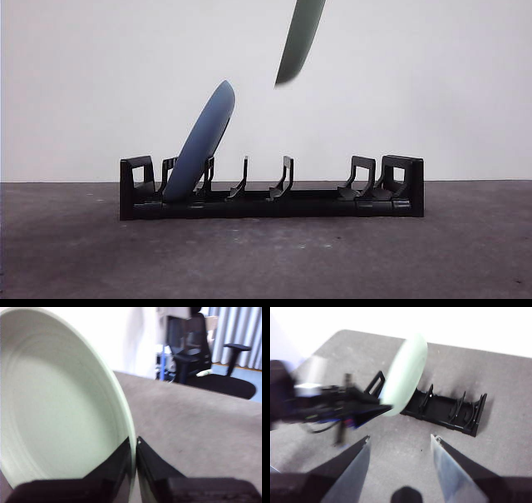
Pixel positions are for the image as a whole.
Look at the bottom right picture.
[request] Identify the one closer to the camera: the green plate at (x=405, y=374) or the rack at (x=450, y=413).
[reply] green plate
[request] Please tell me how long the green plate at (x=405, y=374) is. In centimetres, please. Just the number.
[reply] 21
